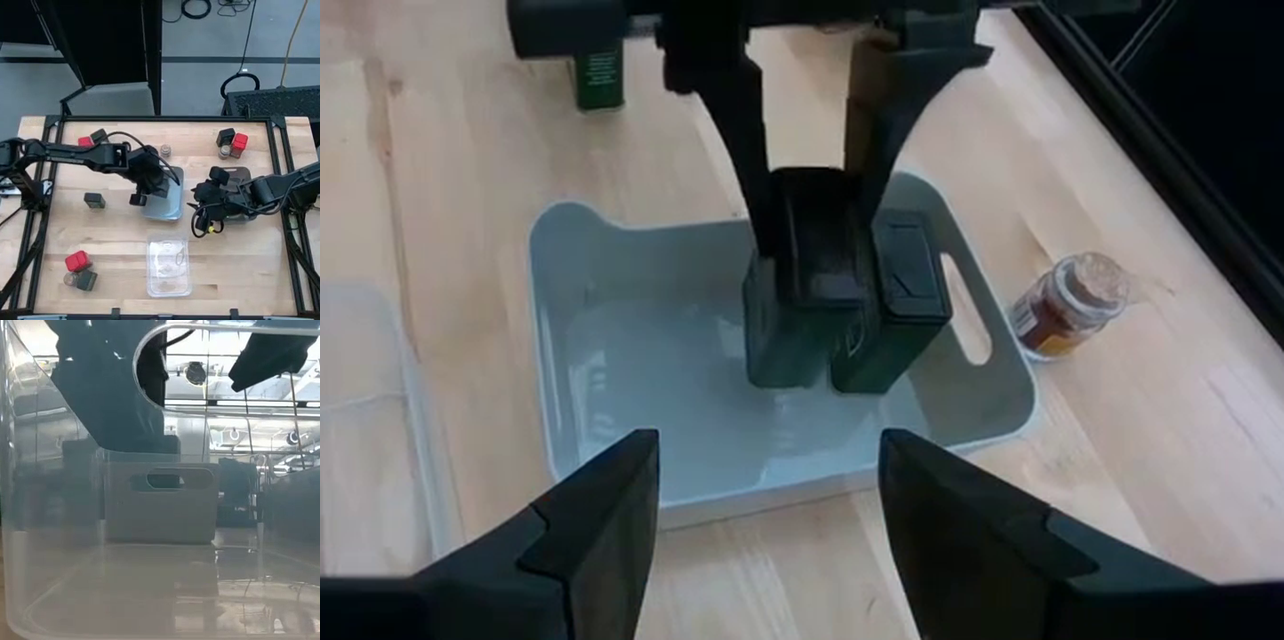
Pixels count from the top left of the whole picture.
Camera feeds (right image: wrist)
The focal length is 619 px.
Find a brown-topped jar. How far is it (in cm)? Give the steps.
Location: (1069, 305)
Opposite edges: (1046, 275), (1093, 333)
Size in the image = sqrt((1093 - 1046)^2 + (333 - 275)^2) = 75 px
Actual size ≈ 3.8 cm
Depth = focal length * actual size / size in the image = 619 * 3.8 / 75 = 31.4 cm
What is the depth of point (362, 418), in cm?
29.3
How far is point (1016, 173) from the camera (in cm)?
42.0
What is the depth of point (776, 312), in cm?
23.1
